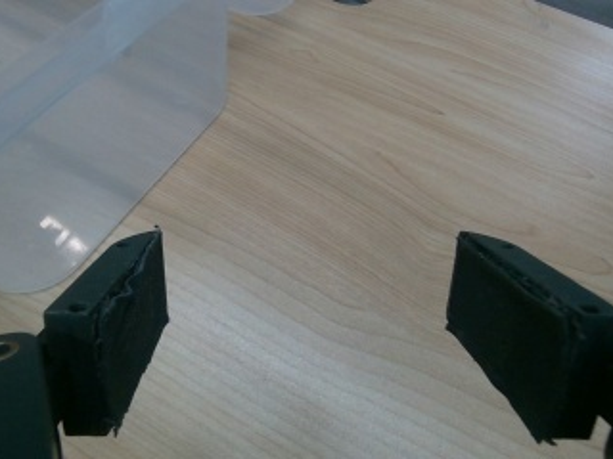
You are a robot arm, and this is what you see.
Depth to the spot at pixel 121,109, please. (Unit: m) Around 0.170 metres.
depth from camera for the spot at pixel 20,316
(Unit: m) Around 0.173 metres.
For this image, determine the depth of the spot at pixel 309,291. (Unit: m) Around 0.202 metres.
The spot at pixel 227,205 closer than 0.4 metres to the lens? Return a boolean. True
